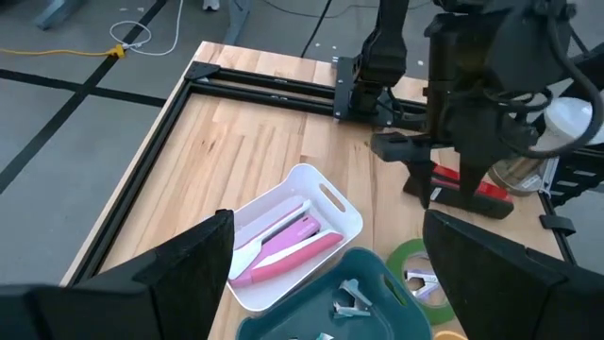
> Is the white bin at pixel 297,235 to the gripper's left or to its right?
Left!
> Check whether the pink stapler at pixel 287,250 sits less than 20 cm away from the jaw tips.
No
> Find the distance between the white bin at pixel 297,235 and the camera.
45.1 cm, roughly.
